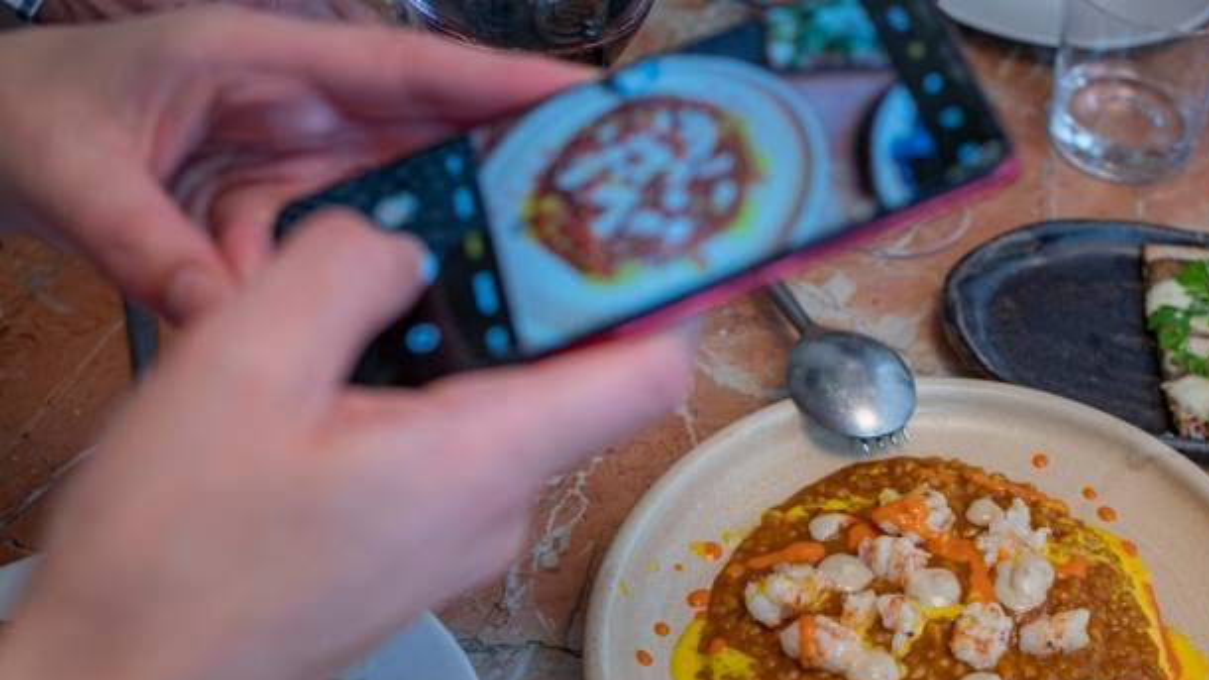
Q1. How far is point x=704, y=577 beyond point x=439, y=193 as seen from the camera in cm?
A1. 16.3 centimetres

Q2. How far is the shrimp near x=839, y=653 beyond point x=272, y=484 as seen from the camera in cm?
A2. 22.0 centimetres

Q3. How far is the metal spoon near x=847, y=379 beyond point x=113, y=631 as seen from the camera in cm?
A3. 31.6 centimetres

